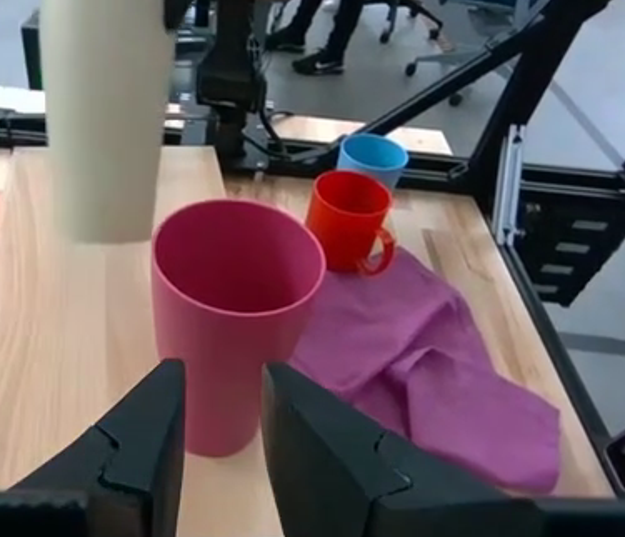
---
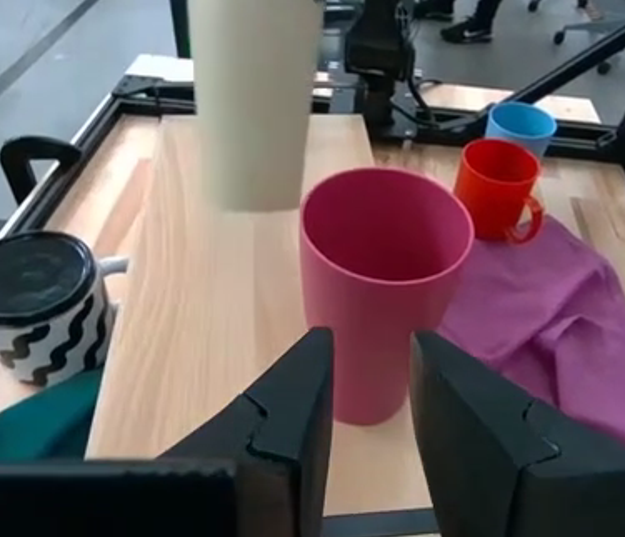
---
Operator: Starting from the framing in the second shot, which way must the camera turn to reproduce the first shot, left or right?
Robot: right
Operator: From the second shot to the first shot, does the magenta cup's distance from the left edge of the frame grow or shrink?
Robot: shrink
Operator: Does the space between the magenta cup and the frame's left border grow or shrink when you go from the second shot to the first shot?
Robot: shrink
